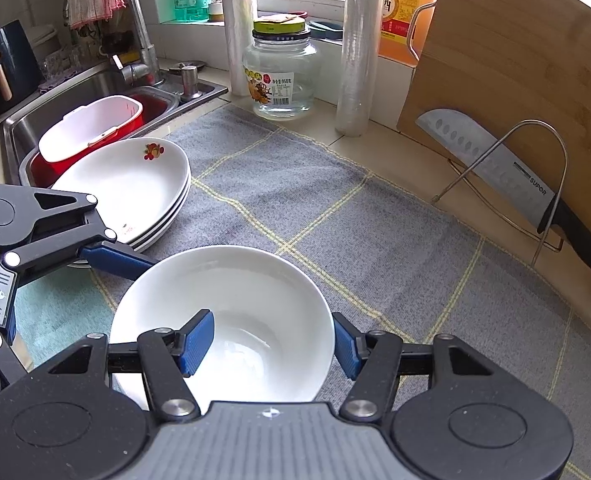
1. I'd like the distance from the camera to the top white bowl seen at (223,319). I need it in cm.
About 16.1 cm.
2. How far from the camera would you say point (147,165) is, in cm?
About 33.6 cm.
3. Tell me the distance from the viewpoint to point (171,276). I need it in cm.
About 15.1 cm.
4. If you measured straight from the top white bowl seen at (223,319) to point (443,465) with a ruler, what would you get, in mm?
About 141 mm.
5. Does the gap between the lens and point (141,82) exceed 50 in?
Nope.
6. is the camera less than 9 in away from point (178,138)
Nope.
